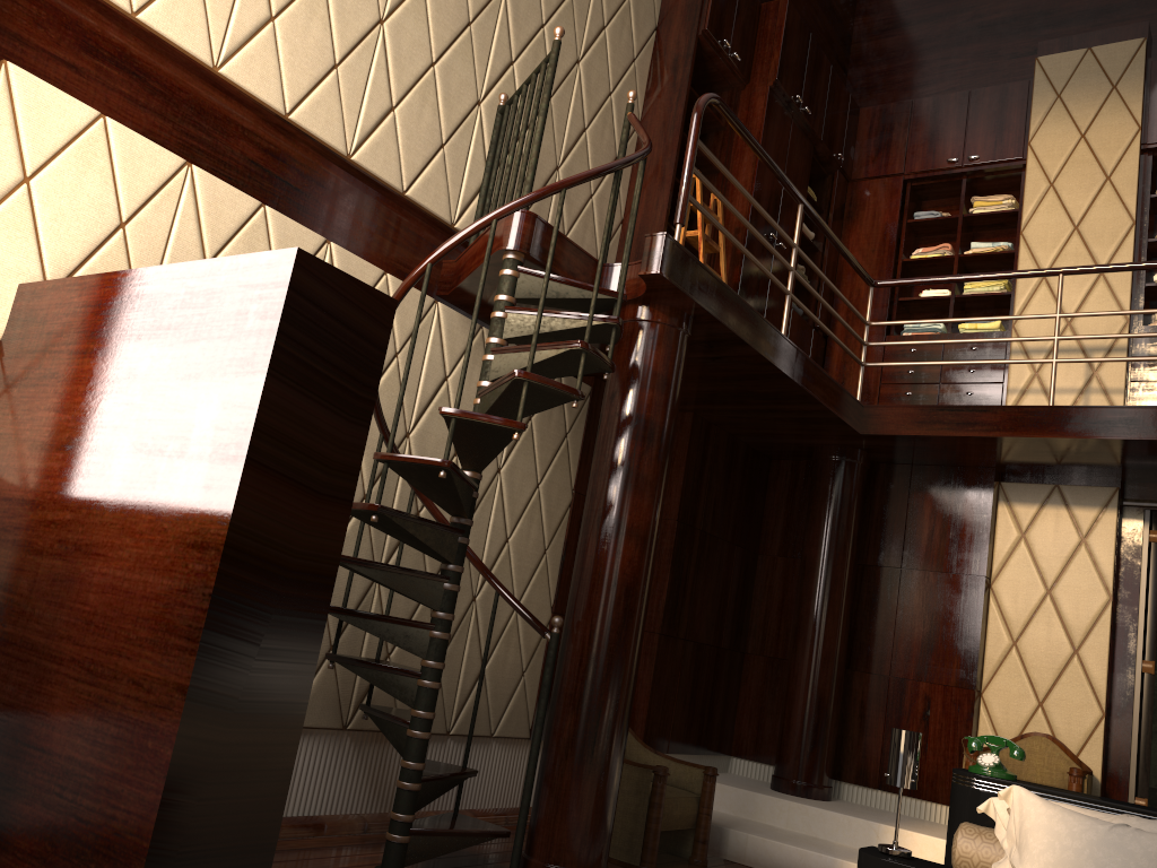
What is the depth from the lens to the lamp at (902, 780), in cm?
327.0
